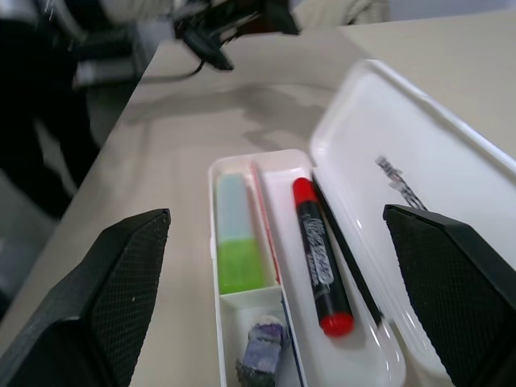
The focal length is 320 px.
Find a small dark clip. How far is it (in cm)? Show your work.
Pixel: (262, 351)
Edges: (245, 351), (281, 359)
Size in the image = sqrt((281 - 245)^2 + (359 - 351)^2) = 37 px
Physical size: about 1.5 cm
Distance = focal length * physical size / size in the image = 320 * 1.5 / 37 = 13.0 cm
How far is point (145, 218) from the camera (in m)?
0.086
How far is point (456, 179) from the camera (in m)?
0.129
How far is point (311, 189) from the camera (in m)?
0.214
